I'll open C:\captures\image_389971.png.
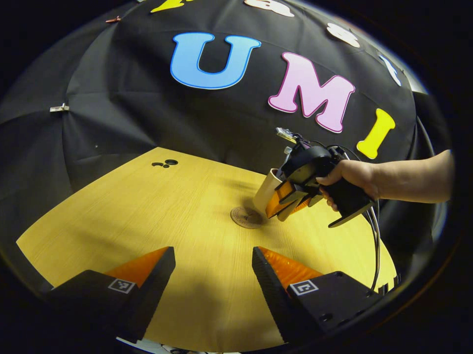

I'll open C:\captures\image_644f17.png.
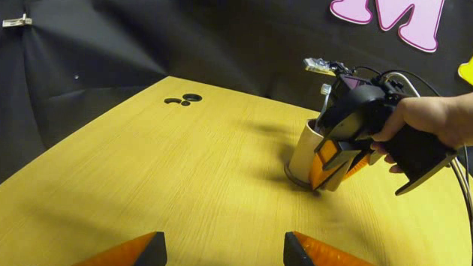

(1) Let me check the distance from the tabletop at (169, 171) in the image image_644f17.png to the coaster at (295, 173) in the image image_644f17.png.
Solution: 210 mm
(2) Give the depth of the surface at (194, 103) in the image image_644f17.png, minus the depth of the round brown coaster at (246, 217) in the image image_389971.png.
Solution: 201 mm
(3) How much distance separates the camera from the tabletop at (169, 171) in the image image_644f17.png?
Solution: 356 mm
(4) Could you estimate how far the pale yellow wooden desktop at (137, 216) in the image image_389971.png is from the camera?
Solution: 276 mm
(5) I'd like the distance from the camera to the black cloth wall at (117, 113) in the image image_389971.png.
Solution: 481 mm
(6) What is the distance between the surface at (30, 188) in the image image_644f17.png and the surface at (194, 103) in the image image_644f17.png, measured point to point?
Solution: 435 mm
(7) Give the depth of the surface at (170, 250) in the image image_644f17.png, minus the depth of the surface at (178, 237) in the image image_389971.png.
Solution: -35 mm
